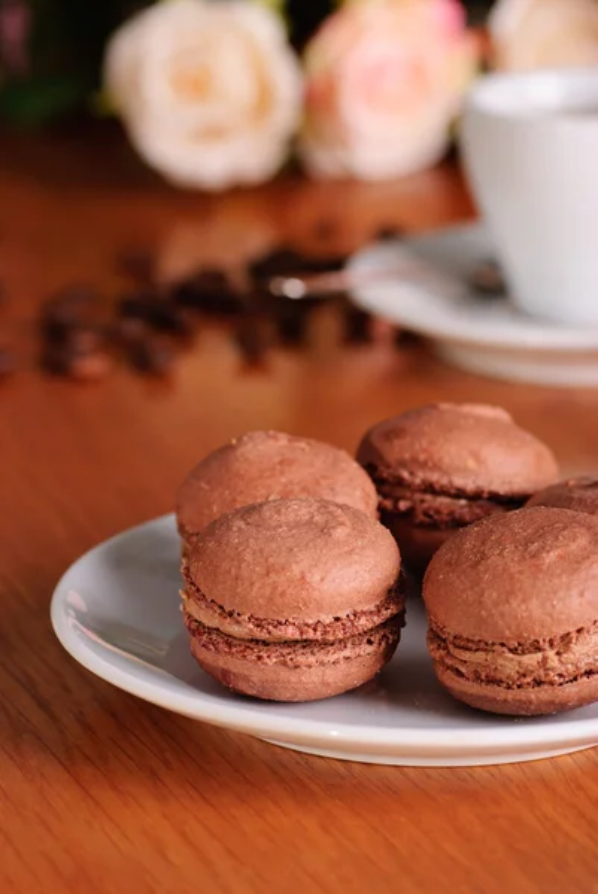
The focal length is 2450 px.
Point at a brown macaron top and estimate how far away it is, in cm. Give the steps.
Location: (294, 560)
Opposite edges: (188, 560), (398, 560)
Size in pixels = 398 - 188 = 210 px
Actual size ≈ 4.2 cm
Distance = focal length · actual size / size in pixels = 2450 · 4.2 / 210 = 49.0 cm
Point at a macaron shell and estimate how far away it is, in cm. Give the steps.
Location: (288, 625)
Opposite edges: (184, 610), (401, 610)
Size in pixels = 401 - 184 = 217 px
Actual size ≈ 4.3 cm
Distance = focal length · actual size / size in pixels = 2450 · 4.3 / 217 = 48.5 cm
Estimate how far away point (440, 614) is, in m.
0.48
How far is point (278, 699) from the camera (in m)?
0.48
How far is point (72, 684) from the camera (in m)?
0.54
